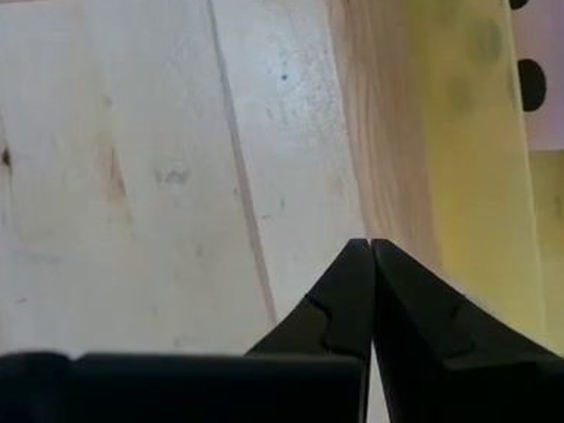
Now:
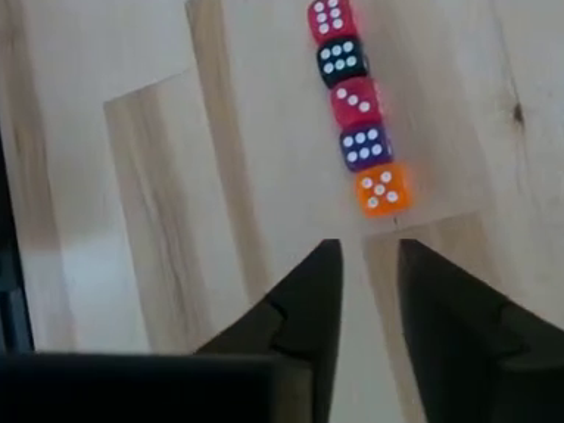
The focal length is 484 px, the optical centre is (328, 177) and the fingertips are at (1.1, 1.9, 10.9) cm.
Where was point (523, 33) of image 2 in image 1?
[16, 84]
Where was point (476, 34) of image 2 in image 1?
out of view
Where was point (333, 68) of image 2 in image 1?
out of view
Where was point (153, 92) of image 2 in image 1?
out of view
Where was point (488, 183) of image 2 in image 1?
out of view
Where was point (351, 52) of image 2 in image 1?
out of view
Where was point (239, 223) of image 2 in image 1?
out of view
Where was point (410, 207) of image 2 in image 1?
out of view
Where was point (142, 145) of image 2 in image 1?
out of view
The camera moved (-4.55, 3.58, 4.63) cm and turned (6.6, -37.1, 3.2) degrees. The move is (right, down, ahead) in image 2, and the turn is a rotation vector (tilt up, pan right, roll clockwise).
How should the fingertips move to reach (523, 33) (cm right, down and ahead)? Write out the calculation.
Match in image 1: (16, 84)
Lens distortion: small
With the camera's turn undone = (16, 84) rotated by (-6.6, 37.1, -3.2) degrees = (364, 159)
Disparity in x = 364 − 523 = -159 px
Pixels from centre = 364 − 328 = 36 px
Depth = (focal length × move right − pixels from centre × move ahead) / disparity = (484 × (-4.55) − 36 × 4.63) / (-159) = (-2202.2 − 166.68) / (-159) = -2368.88 / (-159) = 14.9 cm
Right of the camera = (x − centre x) × depth / focal length = (523 − 328) × 14.9 / 484 = 6.0 cm
Down from the camera = (y − centre y) × depth / focal length = (33 − 177) × 14.9 / 484 = -4.4 cm
From the fingertips = (right, down, depth) − fingertips = (6.0, -4.4, 14.9) − (1.1, 1.9, 10.9) = (4.9, -6.3, 4.0) cm
Would closing now pinch that exact spot? no
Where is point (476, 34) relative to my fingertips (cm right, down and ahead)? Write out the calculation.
Match in image 1: out of view, so can't triangulate
Estimated depth ≈ 14.8 cm
Right of the camera = (x − centre x) × depth / focal length = (476 − 328) × 14.8 / 484 = 4.5 cm
Down from the camera = (y − centre y) × depth / focal length = (34 − 177) × 14.8 / 484 = -4.4 cm
From the fingertips = (right, down, depth) − fingertips = (4.5, -4.4, 14.8) − (1.1, 1.9, 10.9) = (3.4, -6.3, 3.9) cm
Would closing now pinch that exact spot? no
